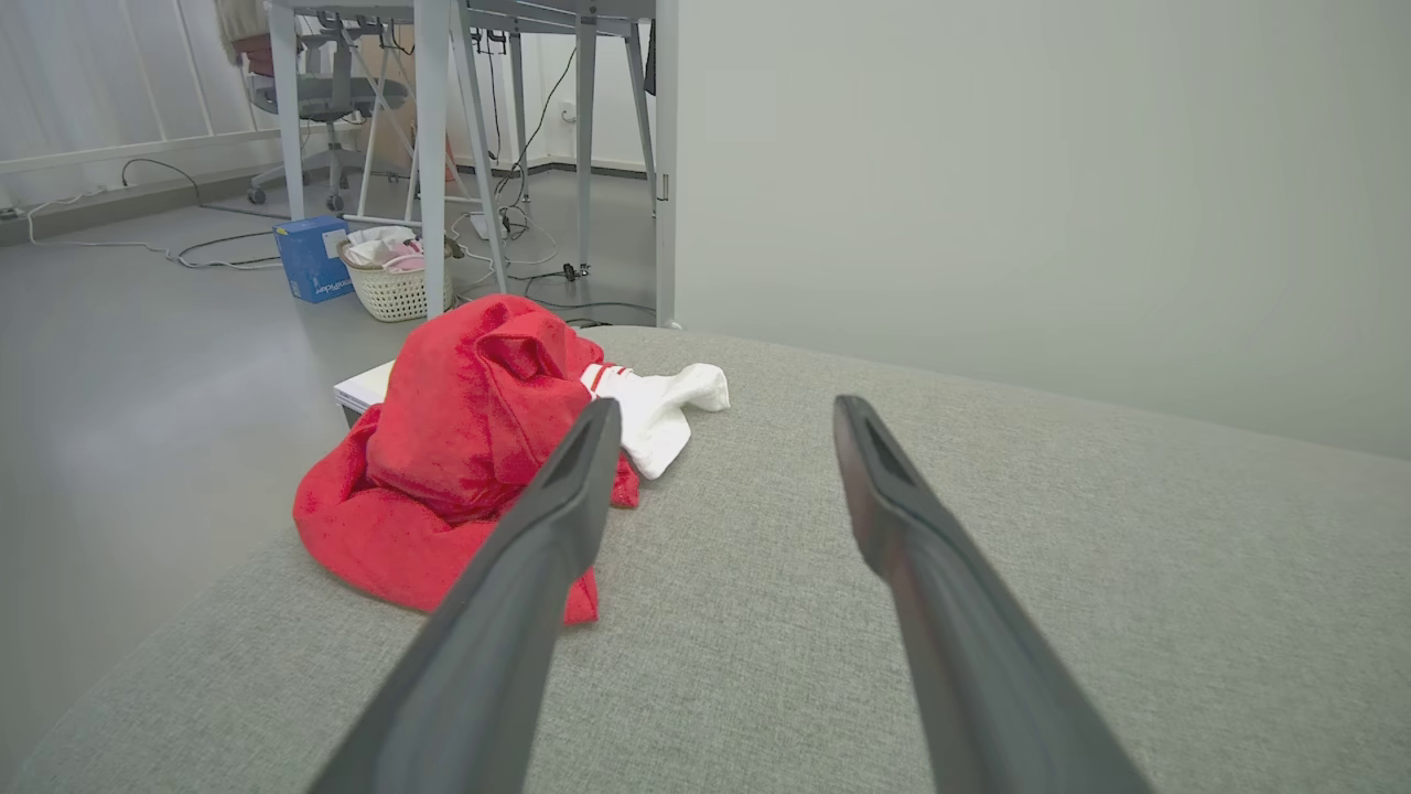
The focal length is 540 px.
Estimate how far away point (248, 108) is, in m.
2.387
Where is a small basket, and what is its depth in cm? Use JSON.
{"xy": [389, 290], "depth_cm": 128.4}
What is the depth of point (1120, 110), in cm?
50.9
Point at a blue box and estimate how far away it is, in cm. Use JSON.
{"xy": [305, 238], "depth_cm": 135.6}
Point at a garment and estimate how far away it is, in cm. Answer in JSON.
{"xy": [409, 492], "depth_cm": 26.7}
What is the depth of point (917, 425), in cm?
37.6
